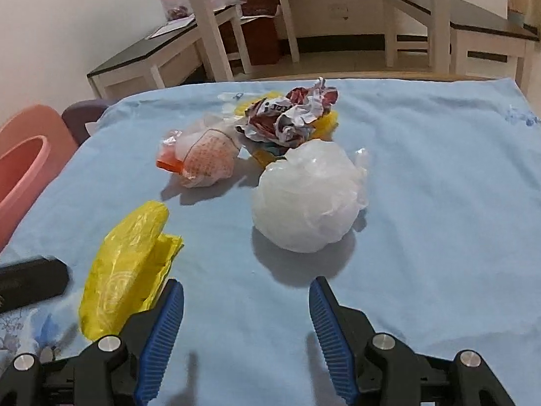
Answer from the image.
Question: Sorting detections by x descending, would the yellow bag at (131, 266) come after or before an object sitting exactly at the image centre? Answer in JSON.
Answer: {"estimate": "after"}

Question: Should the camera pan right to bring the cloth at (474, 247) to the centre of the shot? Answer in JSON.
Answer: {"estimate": "yes"}

